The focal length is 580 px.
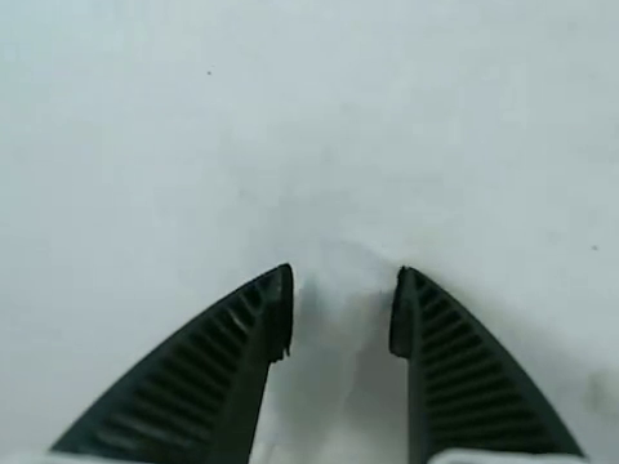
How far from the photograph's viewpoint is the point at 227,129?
125 millimetres

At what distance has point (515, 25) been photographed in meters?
0.097

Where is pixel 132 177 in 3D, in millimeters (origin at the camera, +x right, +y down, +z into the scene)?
(-42, -13, 140)

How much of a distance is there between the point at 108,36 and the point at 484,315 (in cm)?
9.9

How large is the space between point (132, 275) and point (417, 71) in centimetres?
8.9

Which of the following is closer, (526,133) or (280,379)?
(526,133)

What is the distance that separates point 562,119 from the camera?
0.098 meters

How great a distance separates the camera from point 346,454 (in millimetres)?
147

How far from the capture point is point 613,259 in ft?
0.340

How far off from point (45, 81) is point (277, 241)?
0.224 ft

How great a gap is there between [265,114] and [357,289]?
0.139 feet

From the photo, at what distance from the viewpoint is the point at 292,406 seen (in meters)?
0.147

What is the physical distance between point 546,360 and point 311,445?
0.209 feet

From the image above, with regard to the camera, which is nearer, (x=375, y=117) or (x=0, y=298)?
(x=375, y=117)

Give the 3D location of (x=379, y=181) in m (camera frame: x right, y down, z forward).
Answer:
(0.014, -0.010, 0.116)

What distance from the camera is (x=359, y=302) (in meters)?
0.129

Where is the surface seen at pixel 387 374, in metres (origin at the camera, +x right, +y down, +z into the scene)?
(0.018, 0.032, 0.133)

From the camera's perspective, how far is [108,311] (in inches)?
6.26

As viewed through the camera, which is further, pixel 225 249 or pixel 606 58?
pixel 225 249

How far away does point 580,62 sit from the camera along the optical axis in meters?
0.095
